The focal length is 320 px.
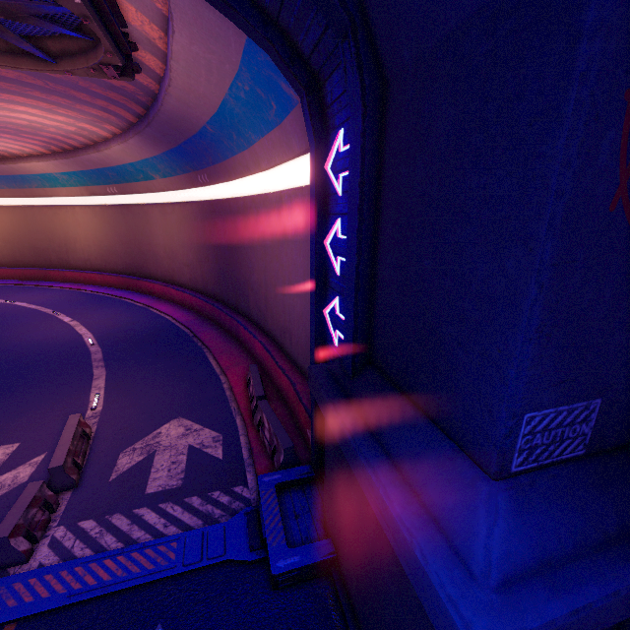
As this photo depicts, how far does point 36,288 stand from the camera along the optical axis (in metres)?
30.7

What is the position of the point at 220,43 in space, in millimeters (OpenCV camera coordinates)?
(-2143, -6117, 7105)

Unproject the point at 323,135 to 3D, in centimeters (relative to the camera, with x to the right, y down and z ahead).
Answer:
(16, -337, 591)

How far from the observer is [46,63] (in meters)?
9.09

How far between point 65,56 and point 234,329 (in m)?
12.4

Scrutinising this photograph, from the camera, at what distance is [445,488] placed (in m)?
3.06

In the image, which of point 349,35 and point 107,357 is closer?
point 349,35

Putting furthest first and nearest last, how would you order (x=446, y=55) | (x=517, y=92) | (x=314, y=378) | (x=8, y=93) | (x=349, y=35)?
(x=8, y=93)
(x=314, y=378)
(x=349, y=35)
(x=446, y=55)
(x=517, y=92)

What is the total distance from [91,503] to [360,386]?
7948 mm

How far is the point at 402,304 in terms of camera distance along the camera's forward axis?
13.1ft

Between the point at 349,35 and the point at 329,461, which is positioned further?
the point at 329,461

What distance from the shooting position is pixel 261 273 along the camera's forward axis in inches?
573

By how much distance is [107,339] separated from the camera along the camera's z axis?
18406mm

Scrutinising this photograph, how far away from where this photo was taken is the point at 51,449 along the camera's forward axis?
9.77m

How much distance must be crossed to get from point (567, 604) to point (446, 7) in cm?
495

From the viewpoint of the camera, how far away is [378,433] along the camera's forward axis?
13.4 feet

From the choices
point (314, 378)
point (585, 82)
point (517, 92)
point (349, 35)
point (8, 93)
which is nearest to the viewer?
point (585, 82)

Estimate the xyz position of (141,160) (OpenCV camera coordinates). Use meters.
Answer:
(-11.70, -10.38, 21.22)

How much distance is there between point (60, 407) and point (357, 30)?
1473 cm

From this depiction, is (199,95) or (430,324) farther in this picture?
(199,95)

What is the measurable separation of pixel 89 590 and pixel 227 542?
259cm

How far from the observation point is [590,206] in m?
2.16

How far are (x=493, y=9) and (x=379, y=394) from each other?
406 centimetres
